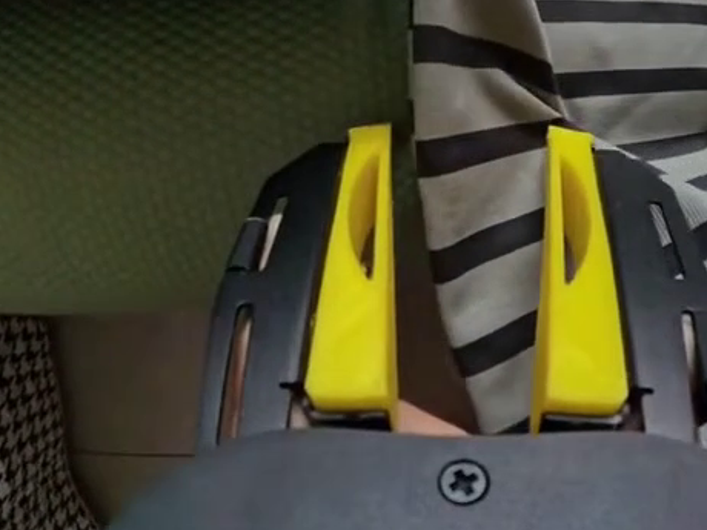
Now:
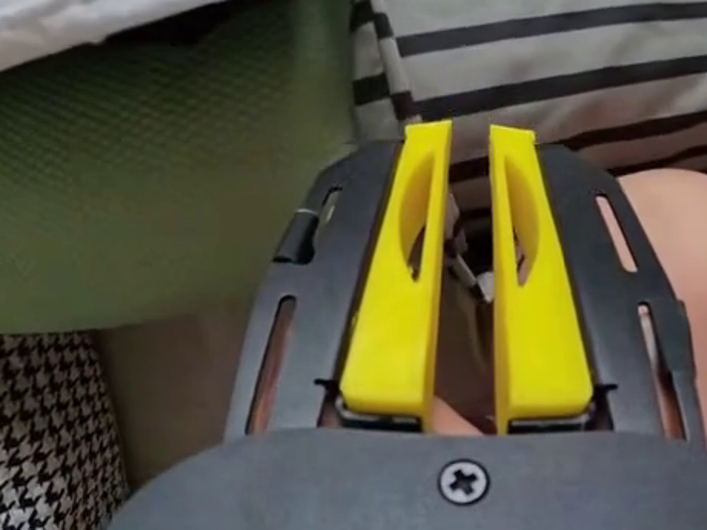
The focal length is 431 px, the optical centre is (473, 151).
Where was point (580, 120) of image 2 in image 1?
[653, 122]
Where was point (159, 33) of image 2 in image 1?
out of view
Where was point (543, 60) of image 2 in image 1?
[619, 54]
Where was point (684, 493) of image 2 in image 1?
on the gripper
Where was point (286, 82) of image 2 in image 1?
[321, 37]
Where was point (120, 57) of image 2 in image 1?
out of view
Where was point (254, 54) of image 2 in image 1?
out of view
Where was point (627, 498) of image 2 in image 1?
on the gripper
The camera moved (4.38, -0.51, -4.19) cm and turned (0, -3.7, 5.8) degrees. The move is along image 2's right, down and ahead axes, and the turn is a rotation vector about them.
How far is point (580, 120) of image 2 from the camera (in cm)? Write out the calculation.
Same point in image 1: (653, 122)
Lens distortion: too large to triangulate
Depth ~ 26.0 cm
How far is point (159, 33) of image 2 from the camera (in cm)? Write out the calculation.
Same point in image 1: out of view, so can't triangulate
Depth ~ 17.4 cm
